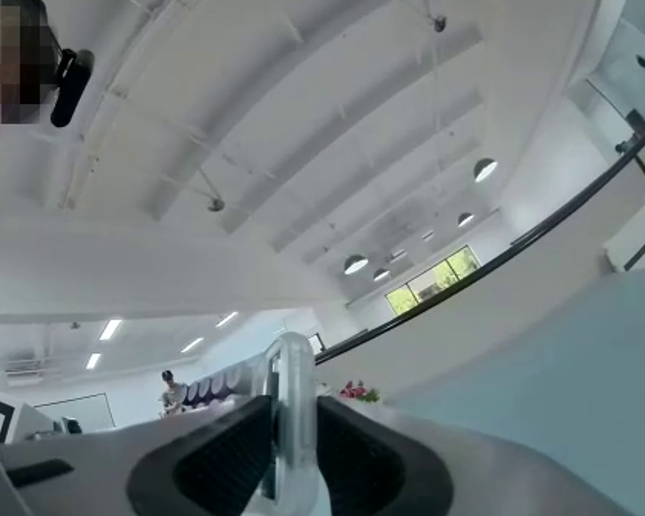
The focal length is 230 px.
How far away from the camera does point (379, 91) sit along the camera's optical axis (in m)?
3.041

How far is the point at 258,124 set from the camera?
2609mm

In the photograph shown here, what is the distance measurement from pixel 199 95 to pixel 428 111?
3693 mm

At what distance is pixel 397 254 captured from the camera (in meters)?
6.357

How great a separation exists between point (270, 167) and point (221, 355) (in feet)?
16.134

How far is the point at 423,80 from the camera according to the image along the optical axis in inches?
120.04

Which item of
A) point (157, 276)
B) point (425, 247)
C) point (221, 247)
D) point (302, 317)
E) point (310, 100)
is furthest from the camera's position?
point (425, 247)

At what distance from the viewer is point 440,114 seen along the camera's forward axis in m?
3.847

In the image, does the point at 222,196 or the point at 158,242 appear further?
the point at 222,196

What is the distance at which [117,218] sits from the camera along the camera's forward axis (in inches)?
85.55

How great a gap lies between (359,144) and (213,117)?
2.406 meters

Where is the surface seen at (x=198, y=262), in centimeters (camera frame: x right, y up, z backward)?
(-179.1, -4.5, -306.0)

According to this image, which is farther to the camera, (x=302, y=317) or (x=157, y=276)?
(x=302, y=317)

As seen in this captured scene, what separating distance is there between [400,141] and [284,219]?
2662mm

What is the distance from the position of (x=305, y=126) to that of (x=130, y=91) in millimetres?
2184

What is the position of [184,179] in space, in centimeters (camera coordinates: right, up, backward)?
(-159.4, 95.6, -239.2)

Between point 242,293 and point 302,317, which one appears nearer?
point 242,293

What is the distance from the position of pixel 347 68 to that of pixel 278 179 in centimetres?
183.0

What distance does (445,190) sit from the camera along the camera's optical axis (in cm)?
589.9

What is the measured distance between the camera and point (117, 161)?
1749 millimetres

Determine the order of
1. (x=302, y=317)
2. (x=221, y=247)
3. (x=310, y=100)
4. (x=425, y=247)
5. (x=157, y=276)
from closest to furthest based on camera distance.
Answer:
(x=157, y=276) < (x=310, y=100) < (x=221, y=247) < (x=302, y=317) < (x=425, y=247)

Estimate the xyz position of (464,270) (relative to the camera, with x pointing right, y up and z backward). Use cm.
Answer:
(386.6, -27.3, -586.6)

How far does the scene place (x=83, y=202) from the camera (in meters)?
1.715
